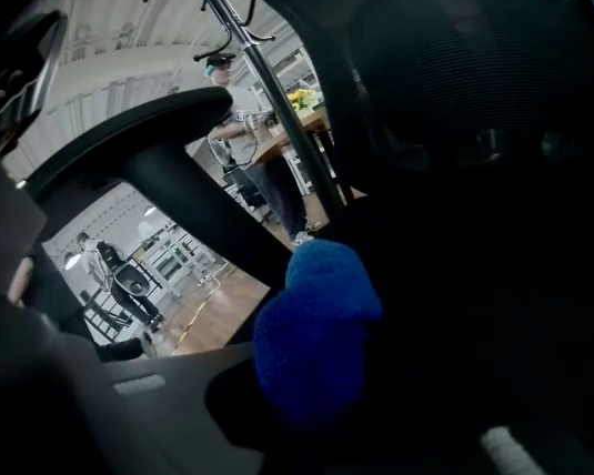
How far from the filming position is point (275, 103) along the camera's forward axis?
1.149 feet

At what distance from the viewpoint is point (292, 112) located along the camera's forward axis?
0.35 meters

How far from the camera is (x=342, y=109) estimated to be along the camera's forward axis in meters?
0.19

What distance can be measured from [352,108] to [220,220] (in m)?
0.21

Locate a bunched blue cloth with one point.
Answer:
[314, 330]

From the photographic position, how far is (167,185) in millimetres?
129

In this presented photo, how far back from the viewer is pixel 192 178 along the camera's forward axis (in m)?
0.14

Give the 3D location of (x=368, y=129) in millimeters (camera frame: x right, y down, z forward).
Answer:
(92, -150, 197)

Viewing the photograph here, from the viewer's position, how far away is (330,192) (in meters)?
0.46

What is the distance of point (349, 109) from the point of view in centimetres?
18.7

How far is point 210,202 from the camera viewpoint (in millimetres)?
153

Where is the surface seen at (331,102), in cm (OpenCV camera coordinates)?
(4.1, -18.1, 19.0)
